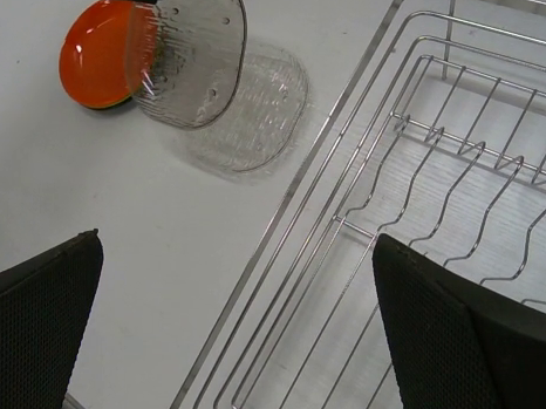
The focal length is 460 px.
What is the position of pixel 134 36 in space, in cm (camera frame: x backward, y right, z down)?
(-45.6, -14.1, -17.1)

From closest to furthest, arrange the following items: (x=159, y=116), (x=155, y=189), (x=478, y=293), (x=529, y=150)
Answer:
(x=478, y=293), (x=529, y=150), (x=159, y=116), (x=155, y=189)

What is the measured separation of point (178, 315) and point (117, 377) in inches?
3.82

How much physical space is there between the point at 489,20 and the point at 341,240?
0.821 feet

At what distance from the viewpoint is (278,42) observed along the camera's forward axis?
0.51 metres

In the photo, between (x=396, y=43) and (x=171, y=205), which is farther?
(x=171, y=205)

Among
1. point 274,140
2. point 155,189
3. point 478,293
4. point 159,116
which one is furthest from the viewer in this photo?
point 155,189

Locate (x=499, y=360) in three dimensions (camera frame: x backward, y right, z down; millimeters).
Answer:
(-75, 36, 25)

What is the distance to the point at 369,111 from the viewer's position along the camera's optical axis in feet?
1.49

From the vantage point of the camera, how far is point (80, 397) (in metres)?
0.49

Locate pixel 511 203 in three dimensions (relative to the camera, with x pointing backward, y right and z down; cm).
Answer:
(-39.2, 20.1, -0.1)

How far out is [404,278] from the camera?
0.395 feet

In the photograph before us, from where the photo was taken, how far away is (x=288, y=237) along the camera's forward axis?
1.489 ft

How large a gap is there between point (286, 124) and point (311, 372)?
24.4 centimetres

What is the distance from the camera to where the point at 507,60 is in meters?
0.41

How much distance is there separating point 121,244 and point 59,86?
256 mm

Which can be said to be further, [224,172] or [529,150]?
[224,172]

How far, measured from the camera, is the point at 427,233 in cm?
41.1

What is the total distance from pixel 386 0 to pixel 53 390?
1.559ft

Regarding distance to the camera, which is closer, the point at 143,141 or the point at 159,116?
the point at 159,116

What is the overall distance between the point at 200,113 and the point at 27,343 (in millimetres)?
347

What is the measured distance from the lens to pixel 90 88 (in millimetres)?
568

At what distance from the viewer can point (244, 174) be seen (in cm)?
48.6
